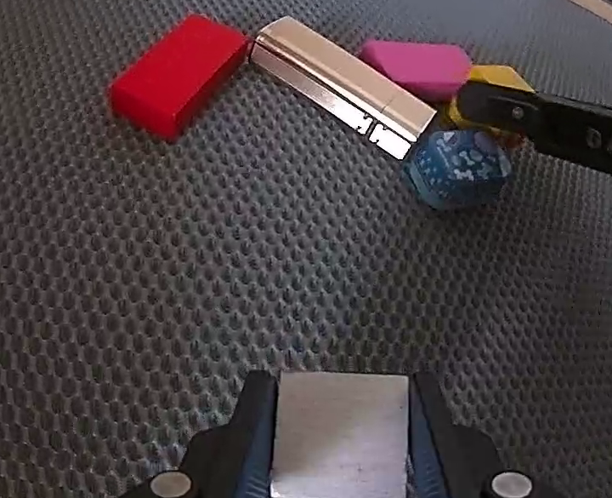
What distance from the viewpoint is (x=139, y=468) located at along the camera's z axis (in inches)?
5.31

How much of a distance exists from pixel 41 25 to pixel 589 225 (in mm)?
286

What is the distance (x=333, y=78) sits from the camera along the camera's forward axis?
210 millimetres

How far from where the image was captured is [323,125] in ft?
0.712

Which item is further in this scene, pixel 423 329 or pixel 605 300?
pixel 605 300

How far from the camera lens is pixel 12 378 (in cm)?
13.6

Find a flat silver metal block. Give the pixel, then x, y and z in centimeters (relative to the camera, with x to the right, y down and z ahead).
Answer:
[341,437], at (0.7, 4.2, 11.1)

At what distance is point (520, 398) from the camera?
18.1cm

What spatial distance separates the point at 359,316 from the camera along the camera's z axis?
17.9 cm

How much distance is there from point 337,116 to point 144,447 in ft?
0.496

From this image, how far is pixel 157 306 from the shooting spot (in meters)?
0.160

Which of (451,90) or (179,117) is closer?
(179,117)

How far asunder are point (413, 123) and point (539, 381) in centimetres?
11.6

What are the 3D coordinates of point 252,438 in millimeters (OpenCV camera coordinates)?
(-11, 36, 94)

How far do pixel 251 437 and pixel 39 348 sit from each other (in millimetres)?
87

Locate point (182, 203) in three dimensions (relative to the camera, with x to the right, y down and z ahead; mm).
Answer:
(-44, -16, 180)

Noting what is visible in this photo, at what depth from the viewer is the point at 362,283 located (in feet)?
0.608

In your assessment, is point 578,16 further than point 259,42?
Yes
